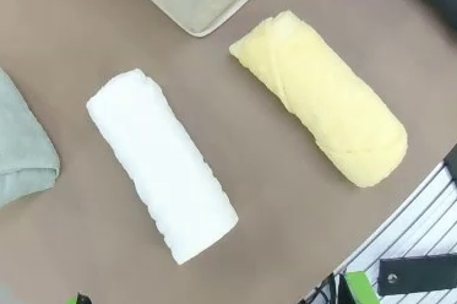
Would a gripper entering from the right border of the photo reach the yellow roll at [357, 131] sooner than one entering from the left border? Yes
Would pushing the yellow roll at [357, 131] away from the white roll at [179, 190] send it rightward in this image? Yes
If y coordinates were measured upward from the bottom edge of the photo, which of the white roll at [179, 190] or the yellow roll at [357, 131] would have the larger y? The yellow roll
